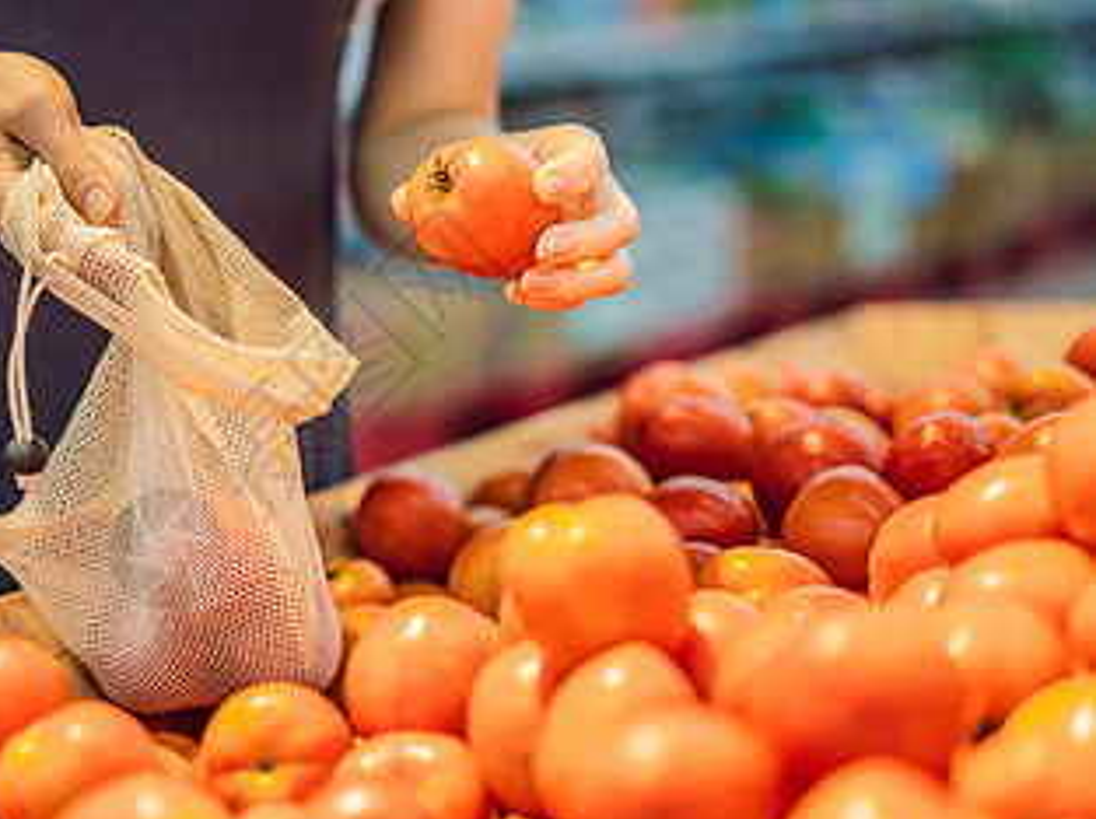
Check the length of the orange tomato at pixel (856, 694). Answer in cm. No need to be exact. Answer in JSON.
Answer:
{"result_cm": 8}
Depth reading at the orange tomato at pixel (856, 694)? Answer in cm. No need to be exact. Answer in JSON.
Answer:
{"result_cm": 79}
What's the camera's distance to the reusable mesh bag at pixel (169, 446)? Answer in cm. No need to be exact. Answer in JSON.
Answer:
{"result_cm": 102}
